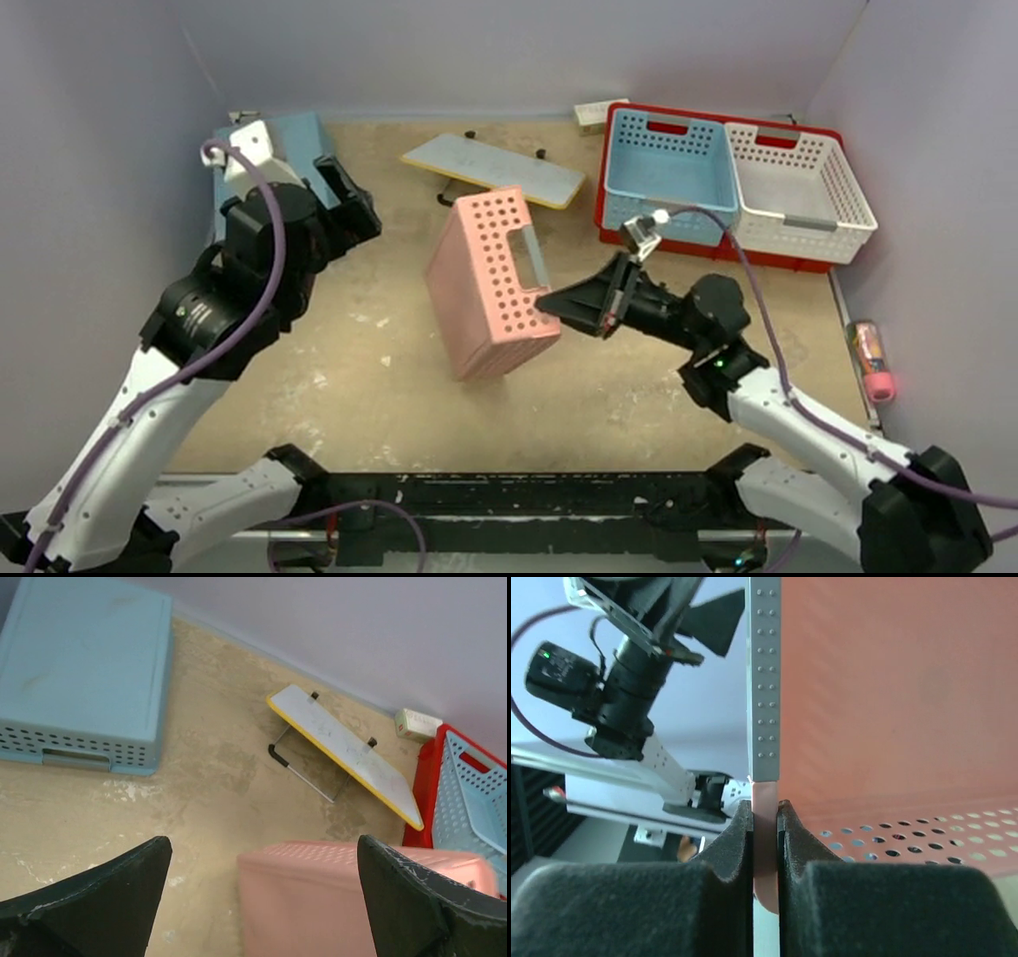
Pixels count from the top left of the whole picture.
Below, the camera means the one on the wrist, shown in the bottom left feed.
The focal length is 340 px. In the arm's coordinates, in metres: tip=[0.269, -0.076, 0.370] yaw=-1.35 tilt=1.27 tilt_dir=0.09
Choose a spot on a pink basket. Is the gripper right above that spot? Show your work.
Pink basket: pixel (347, 914)
Where the gripper would land: (170, 905)
Gap right in the picture ≈ 0.117 m
Gap up in the picture ≈ -0.022 m
Picture right, in the arm's axes = (cos(yaw), sin(yaw)) = (cos(-1.35), sin(-1.35)) = (0.219, -0.976)
Picture up, in the arm's axes = (-sin(yaw), cos(yaw)) = (0.976, 0.219)
Move = gap right × picture right + gap up × picture up = 0.117 × (0.219, -0.976) + (-0.022) × (0.976, 0.219) = (0.004, -0.119) m
Goal = tip + move = (0.269, -0.076) + (0.004, -0.119) = (0.273, -0.195) m
Distance to move = √(0.004² + (-0.119)²) = 0.119 m
Lined up (within 0.02 m)? 0.119 ≥ 0.02, so no
